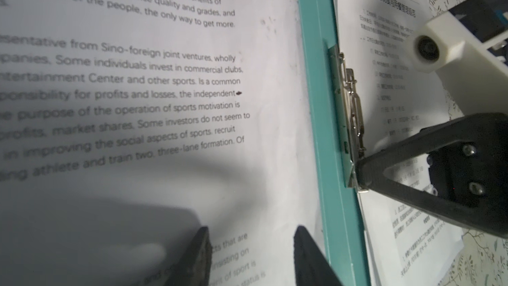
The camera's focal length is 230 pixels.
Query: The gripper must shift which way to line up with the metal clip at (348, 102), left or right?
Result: right
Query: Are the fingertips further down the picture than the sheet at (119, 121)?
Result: yes
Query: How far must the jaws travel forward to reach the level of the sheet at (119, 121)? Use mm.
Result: 15
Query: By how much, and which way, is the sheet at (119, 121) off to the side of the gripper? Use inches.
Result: left: 2.0
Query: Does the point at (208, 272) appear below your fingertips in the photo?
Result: yes
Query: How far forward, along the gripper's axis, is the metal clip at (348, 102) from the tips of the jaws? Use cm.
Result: 8.5
